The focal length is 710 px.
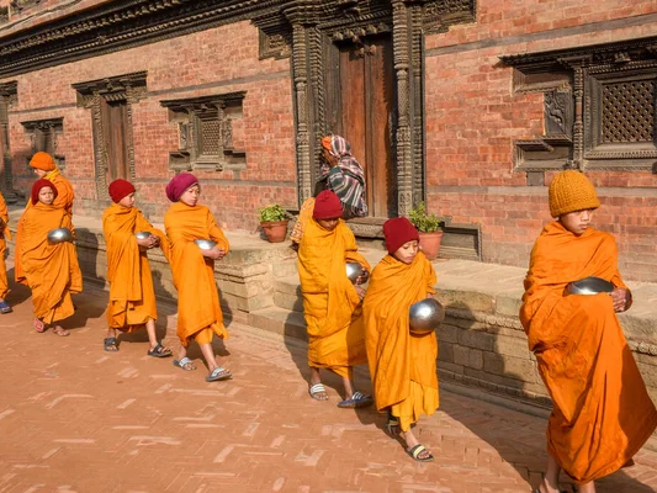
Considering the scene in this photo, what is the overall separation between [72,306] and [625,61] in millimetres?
6779

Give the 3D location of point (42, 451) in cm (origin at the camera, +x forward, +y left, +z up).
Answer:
(498, 202, -145)

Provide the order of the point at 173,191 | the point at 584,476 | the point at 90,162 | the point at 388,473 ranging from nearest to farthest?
the point at 584,476 → the point at 388,473 → the point at 173,191 → the point at 90,162

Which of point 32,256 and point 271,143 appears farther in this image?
point 271,143

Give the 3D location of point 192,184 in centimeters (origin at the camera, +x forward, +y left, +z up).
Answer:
(675, 129, 59)

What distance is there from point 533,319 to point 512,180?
4.49 metres

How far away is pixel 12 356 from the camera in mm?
7523

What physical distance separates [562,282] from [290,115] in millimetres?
7556

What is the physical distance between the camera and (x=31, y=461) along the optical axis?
482 centimetres

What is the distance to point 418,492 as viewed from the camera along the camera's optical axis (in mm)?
4251

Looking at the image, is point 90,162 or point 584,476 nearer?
point 584,476

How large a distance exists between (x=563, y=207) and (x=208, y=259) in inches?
152

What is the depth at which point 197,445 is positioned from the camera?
502cm

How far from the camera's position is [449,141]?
28.8 feet

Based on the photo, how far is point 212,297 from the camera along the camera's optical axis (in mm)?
6736

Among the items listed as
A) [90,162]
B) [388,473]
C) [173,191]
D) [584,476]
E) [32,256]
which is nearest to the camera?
[584,476]

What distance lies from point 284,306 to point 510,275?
275 centimetres

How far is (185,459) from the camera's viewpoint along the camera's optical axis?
4792 mm

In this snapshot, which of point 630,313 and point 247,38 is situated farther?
point 247,38

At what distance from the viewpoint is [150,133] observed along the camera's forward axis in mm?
13928

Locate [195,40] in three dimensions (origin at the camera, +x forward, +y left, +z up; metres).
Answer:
(12.52, 2.36, 3.66)

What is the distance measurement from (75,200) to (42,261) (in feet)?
28.9

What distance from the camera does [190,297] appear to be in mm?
6609
